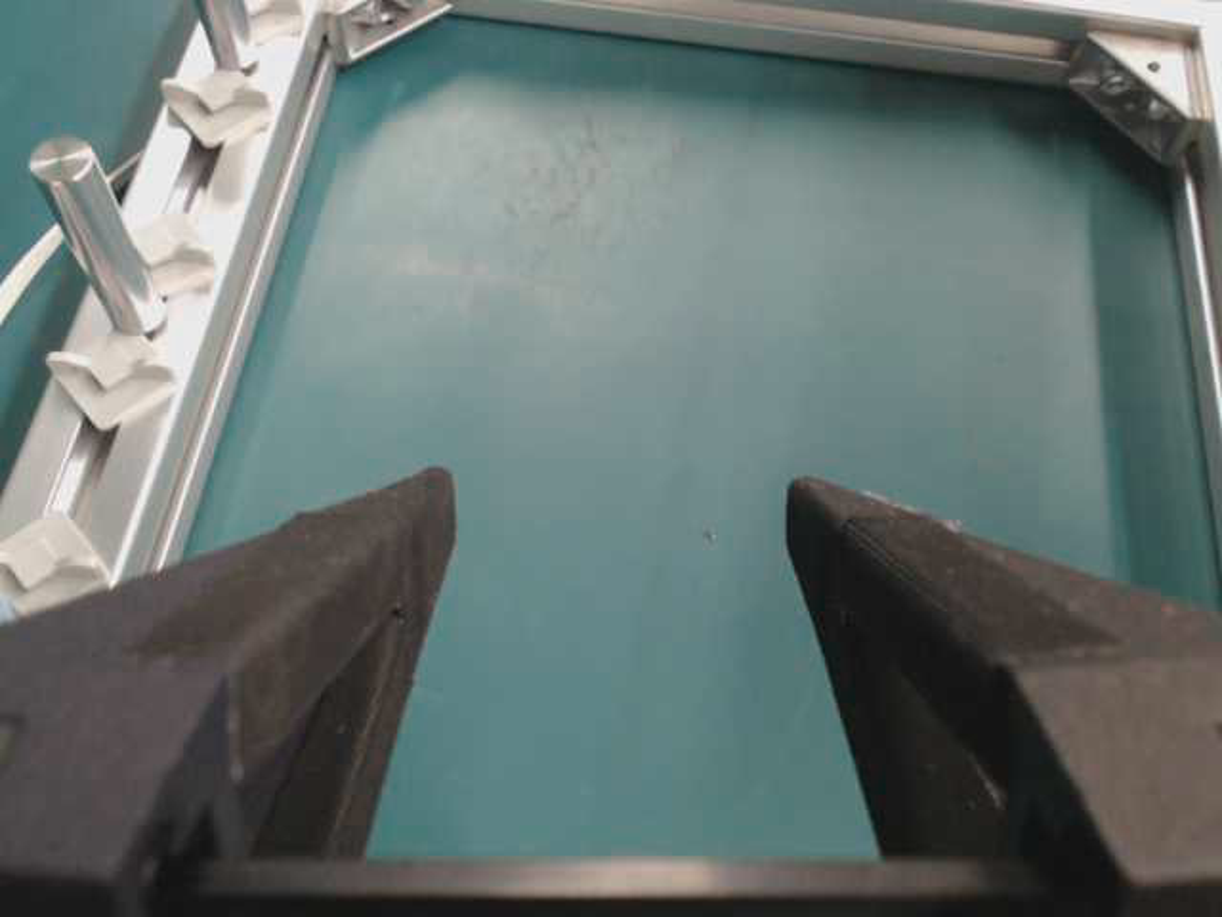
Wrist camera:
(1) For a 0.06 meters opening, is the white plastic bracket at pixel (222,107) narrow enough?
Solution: Yes
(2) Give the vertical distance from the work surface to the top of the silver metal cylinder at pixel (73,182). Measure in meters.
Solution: About 0.083 meters
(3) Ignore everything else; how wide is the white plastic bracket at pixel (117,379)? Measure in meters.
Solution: About 0.020 meters
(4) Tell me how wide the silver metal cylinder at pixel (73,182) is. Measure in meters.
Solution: About 0.012 meters
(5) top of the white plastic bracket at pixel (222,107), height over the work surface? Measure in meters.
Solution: About 0.037 meters
